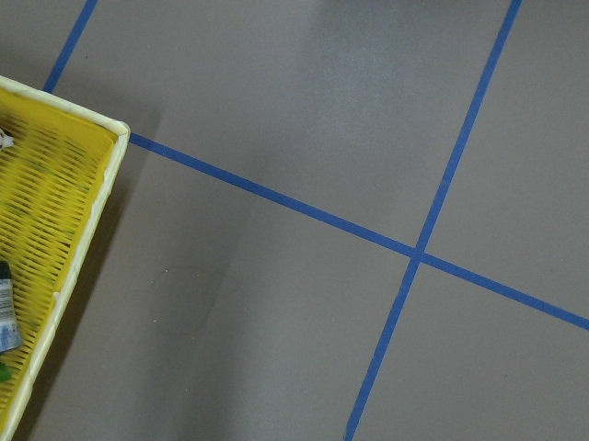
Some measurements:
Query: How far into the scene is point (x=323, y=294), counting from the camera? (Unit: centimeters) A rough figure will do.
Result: Approximately 42 cm
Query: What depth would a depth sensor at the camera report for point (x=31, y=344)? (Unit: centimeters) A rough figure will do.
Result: Approximately 39 cm
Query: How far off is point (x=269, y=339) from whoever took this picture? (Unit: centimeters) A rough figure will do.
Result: Approximately 41 cm
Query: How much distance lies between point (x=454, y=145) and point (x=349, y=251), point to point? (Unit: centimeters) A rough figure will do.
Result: Approximately 15 cm
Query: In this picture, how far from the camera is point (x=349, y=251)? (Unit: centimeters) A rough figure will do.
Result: Approximately 42 cm
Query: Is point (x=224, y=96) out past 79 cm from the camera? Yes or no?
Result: No
